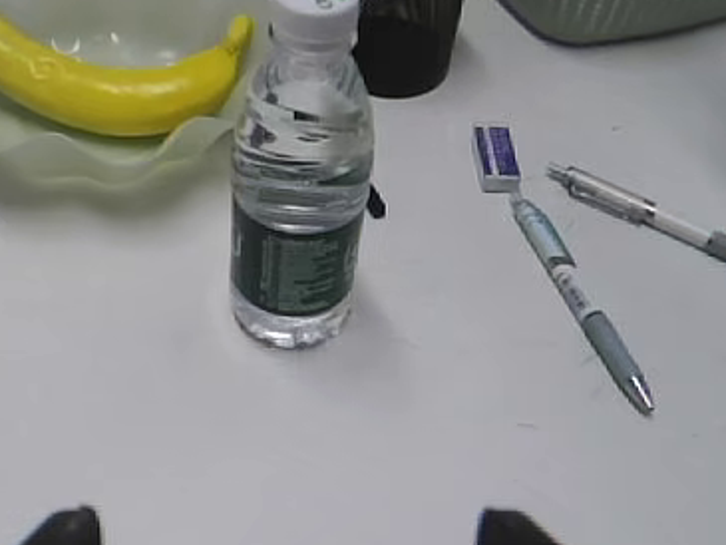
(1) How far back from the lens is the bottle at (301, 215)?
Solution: 15.2 in
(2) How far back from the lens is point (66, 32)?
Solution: 23.6 in
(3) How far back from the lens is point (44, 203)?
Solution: 19.8 in
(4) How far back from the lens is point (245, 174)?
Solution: 14.9 in
